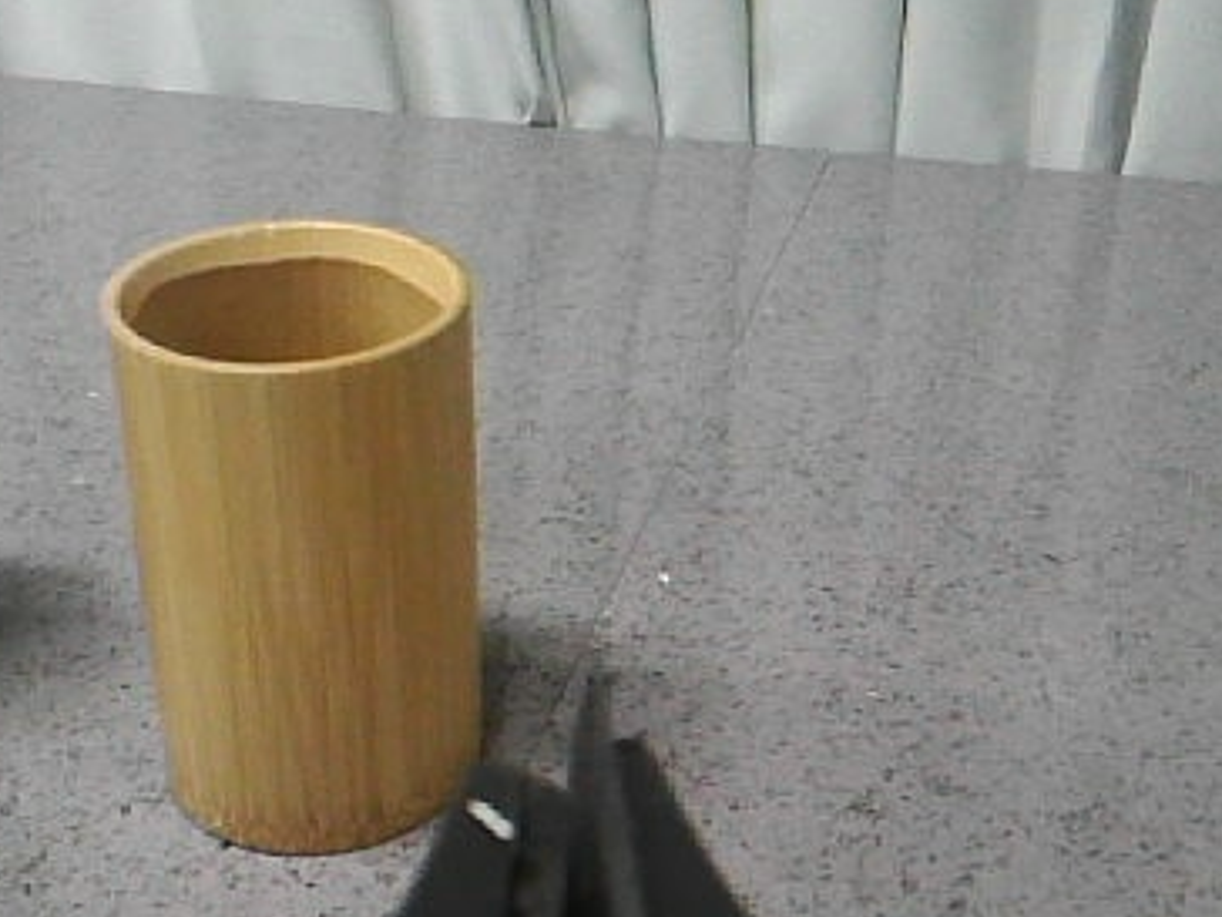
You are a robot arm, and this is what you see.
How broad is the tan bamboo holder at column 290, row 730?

7.5 cm

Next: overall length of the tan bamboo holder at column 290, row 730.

15.0 cm

